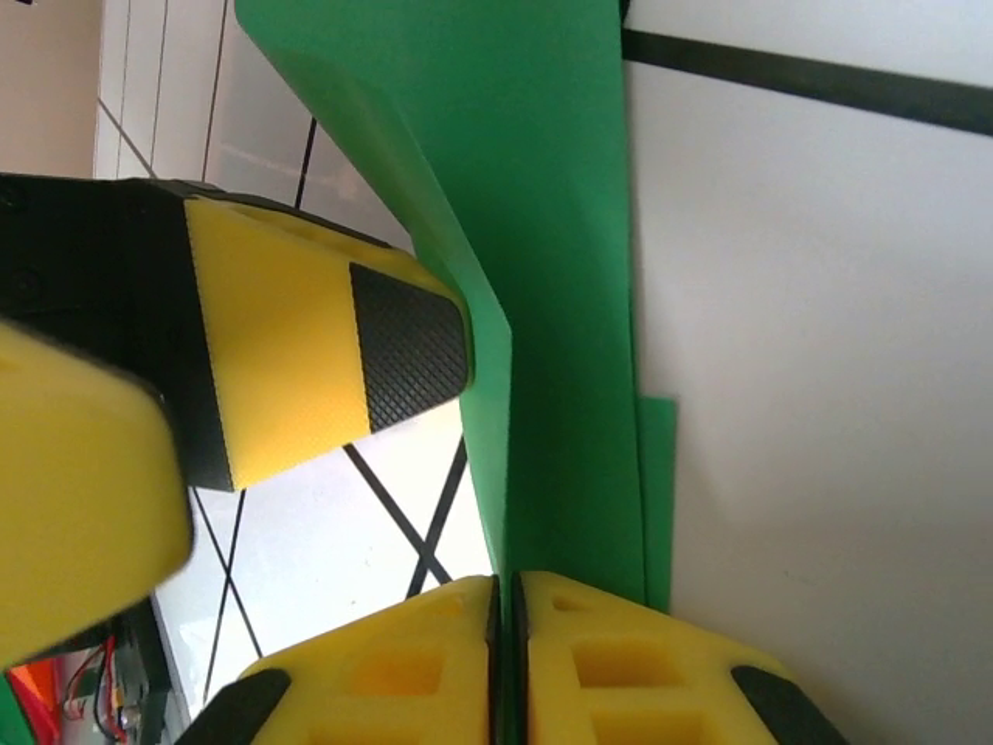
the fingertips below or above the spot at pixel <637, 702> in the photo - Above.
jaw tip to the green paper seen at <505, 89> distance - 8 centimeters.
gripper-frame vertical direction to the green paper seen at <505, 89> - Up.
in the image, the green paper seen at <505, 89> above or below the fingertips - Above.
